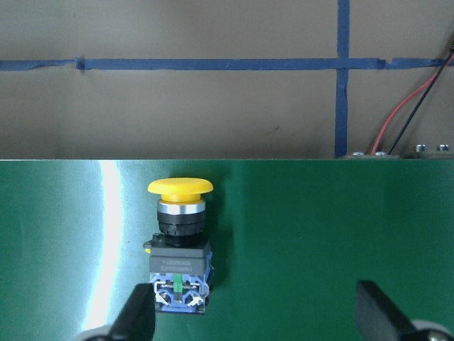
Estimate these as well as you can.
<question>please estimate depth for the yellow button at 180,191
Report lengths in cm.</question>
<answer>20.8 cm.</answer>
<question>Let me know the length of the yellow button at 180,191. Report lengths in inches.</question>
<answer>1.6 in.</answer>
